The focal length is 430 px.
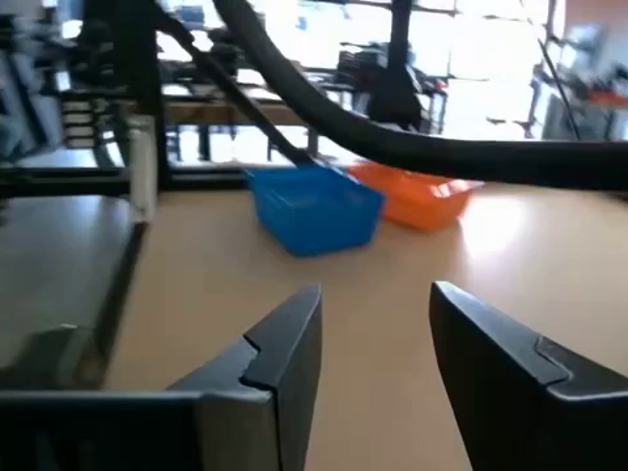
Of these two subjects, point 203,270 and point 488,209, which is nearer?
point 203,270

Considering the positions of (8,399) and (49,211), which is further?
(49,211)

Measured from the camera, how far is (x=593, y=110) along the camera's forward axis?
3.009 meters

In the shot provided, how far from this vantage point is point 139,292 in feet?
1.197

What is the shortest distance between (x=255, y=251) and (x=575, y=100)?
11.469 feet

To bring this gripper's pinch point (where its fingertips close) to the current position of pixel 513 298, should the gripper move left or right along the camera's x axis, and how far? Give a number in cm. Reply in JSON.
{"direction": "right", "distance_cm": 16.2}

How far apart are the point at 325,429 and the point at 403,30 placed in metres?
0.590

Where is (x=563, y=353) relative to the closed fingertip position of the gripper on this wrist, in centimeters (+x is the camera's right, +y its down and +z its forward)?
(2.2, 0.1, -4.0)

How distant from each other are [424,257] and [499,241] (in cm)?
11.6

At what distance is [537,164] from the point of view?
0.204ft

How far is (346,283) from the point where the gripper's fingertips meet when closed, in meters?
0.287

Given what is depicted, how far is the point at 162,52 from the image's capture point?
54.0 cm

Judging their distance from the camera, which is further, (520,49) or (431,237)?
(520,49)

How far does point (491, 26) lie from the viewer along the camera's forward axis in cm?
339.8

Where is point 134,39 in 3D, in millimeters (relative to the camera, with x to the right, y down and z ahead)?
(-213, -233, 527)

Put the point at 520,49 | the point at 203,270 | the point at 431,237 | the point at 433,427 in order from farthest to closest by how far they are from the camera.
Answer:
the point at 520,49
the point at 431,237
the point at 203,270
the point at 433,427

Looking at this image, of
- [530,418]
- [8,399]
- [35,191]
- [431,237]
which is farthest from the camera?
[35,191]

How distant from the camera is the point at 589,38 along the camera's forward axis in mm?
2991

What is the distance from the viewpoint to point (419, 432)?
0.780 ft

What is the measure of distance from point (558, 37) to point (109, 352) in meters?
3.821

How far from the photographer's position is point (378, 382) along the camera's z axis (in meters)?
0.273

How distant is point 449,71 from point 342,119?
4004 mm

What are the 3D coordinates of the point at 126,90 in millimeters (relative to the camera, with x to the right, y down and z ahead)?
(-231, -179, 550)

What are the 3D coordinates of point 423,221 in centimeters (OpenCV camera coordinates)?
(12.9, -1.6, 49.8)

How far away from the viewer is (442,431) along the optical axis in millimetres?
238

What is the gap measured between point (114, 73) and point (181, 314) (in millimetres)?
359

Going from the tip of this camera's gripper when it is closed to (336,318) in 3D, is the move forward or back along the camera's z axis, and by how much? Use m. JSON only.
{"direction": "forward", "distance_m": 0.233}
